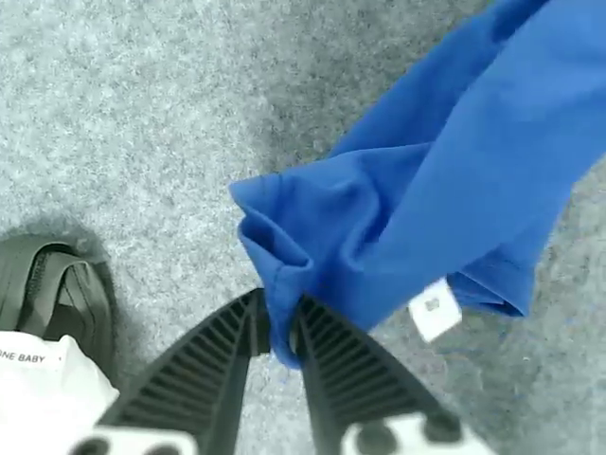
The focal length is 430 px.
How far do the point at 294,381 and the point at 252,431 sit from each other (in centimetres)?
4.2

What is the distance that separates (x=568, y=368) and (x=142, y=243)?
242mm

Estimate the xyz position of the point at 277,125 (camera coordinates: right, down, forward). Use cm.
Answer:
(-1.2, -5.3, 21.9)

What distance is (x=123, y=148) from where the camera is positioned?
0.228 meters

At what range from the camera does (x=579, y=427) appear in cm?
23.7

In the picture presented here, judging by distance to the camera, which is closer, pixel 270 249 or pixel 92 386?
pixel 270 249

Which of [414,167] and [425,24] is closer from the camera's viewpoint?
[414,167]

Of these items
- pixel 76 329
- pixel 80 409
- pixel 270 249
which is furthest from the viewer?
pixel 76 329

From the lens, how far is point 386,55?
0.686 feet

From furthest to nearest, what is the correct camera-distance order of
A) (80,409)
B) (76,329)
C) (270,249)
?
(76,329), (80,409), (270,249)

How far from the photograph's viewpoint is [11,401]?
0.697 feet

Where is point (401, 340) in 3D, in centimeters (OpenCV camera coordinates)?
(5.5, 6.2, 23.6)

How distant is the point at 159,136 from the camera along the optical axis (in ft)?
0.738

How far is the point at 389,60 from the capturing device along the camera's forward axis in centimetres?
20.9

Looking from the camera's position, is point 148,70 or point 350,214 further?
point 148,70

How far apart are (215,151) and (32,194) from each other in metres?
0.106

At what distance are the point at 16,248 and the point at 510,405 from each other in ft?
0.914

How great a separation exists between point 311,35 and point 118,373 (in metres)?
0.216

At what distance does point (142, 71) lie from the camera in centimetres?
21.9

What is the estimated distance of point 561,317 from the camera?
22.7 centimetres

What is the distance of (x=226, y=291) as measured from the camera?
0.238m

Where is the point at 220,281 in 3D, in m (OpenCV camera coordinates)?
(-0.045, 0.029, 0.237)

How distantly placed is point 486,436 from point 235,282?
166mm
